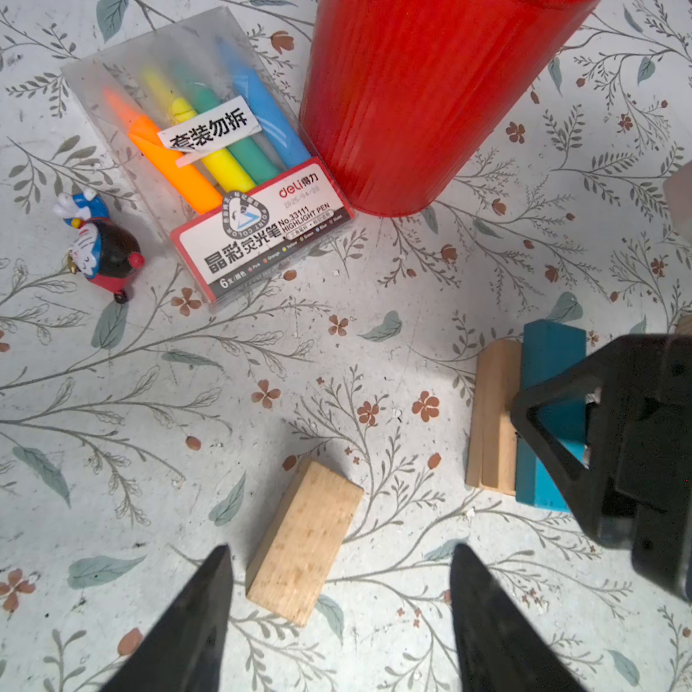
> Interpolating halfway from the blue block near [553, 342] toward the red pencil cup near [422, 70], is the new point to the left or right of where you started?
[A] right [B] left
B
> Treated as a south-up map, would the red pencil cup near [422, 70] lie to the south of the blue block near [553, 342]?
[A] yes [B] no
A
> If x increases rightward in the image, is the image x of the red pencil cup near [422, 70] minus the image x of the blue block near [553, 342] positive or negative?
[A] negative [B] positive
A
